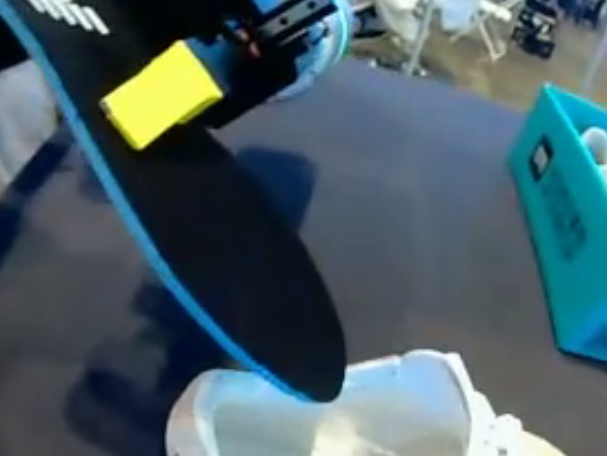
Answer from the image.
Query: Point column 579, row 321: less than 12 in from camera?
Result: No.
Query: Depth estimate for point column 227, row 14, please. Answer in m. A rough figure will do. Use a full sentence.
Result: The estimated depth of point column 227, row 14 from the camera is 0.22 m.
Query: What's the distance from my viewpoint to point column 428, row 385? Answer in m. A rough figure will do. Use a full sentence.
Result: From the lens, point column 428, row 385 is about 0.22 m away.
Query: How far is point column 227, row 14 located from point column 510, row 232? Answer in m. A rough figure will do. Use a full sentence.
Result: The estimated distance from point column 510, row 232 to point column 227, row 14 is 0.45 m.
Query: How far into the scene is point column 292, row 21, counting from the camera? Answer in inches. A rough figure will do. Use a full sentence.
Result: The camera is separated from point column 292, row 21 by 8 in.
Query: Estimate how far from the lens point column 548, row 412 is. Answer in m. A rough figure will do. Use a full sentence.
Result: Looking through the camera, point column 548, row 412 is about 0.36 m away.
